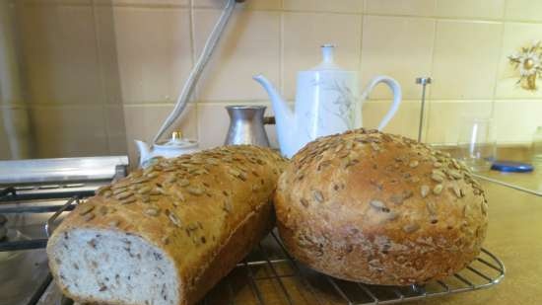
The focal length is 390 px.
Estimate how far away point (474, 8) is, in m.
0.792
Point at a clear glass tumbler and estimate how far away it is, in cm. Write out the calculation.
Pixel: (476, 143)
Edge pixels: (473, 116), (480, 171)
Size in the image = √((480 - 473)² + (171 - 116)²) = 55 px
Actual size ≈ 11.2 cm
Depth = focal length × actual size / size in the image = 390 × 11.2 / 55 = 79.4 cm
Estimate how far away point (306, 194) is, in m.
0.384
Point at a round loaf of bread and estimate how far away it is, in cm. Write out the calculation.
Pixel: (379, 208)
Edge pixels: (277, 194), (486, 224)
Size in the image = √((486 - 277)² + (224 - 194)²) = 211 px
Actual size ≈ 19.6 cm
Depth = focal length × actual size / size in the image = 390 × 19.6 / 211 = 36.2 cm
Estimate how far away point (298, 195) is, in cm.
39.1
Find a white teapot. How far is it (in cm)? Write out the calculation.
Pixel: (324, 104)
Edge pixels: (277, 119), (393, 80)
Size in the image = √((393 - 277)² + (119 - 80)²) = 122 px
Actual size ≈ 18.9 cm
Depth = focal length × actual size / size in the image = 390 × 18.9 / 122 = 60.4 cm
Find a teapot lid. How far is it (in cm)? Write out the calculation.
Pixel: (176, 142)
Edge pixels: (155, 143), (196, 142)
Size in the image = √((196 - 155)² + (143 - 142)²) = 41 px
Actual size ≈ 6.2 cm
Depth = focal length × actual size / size in the image = 390 × 6.2 / 41 = 59.0 cm
